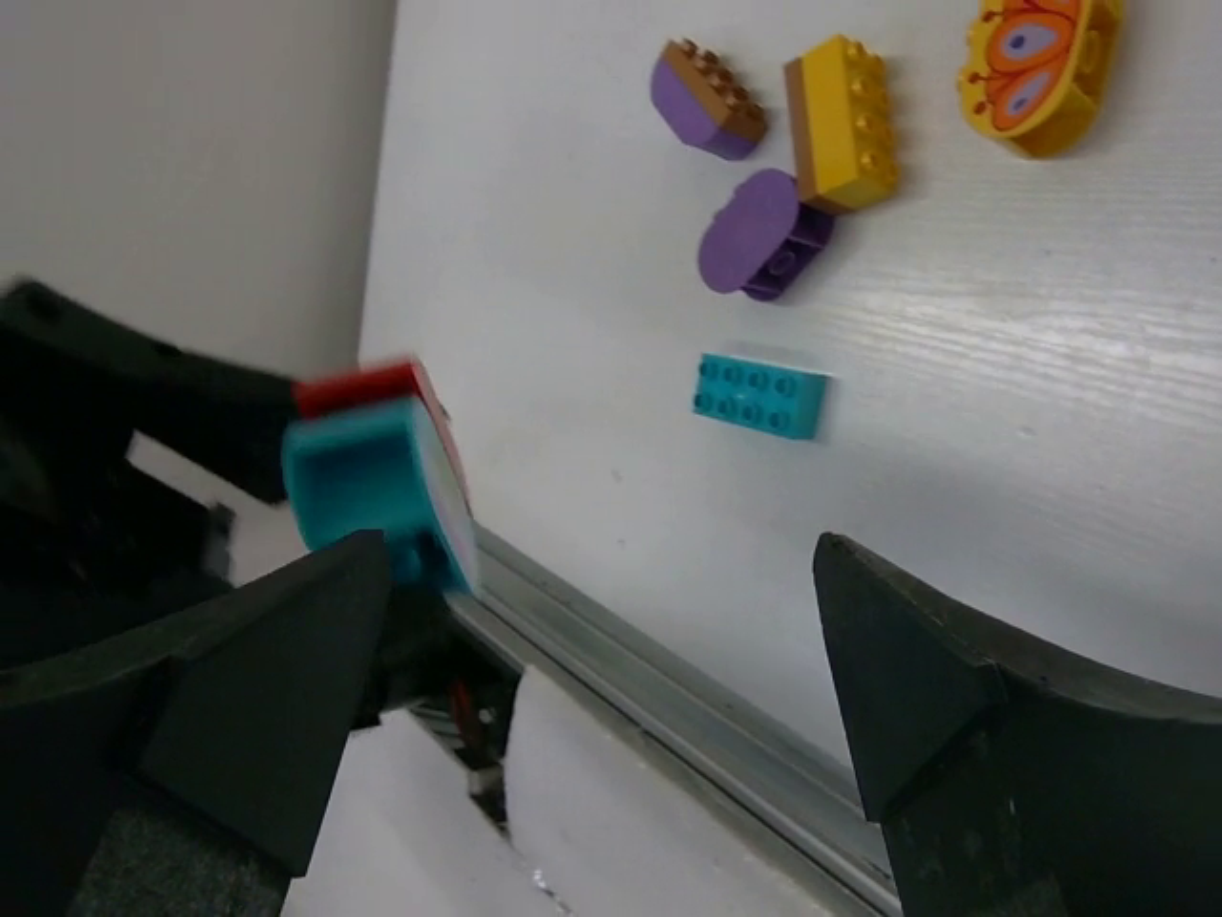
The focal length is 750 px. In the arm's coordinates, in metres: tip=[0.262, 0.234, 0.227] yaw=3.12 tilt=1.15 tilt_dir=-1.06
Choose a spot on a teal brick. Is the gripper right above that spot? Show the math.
Teal brick: pixel (745, 392)
Spot straight below the gripper: (1021, 515)
Offset right in the image ≈ -0.117 m
Offset up in the image ≈ 0.054 m
Image right, in the arm's axes = (cos(yaw), sin(yaw)) = (cos(3.12), sin(3.12)) = (-1.000, 0.022)
Image up, in the arm's axes = (-sin(yaw), cos(yaw)) = (-0.022, -1.000)
Move = offset right · image right + offset up · image up = -0.117 · (-1.000, 0.022) + 0.054 · (-0.022, -1.000) = (0.116, -0.057) m
Target = tip + move = (0.262, 0.234) + (0.116, -0.057) = (0.378, 0.177) m
Distance to move = √(0.116² + (-0.057)²) = 0.129 m
Lined up (within 0.02 m)? 0.129 ≥ 0.02, so no
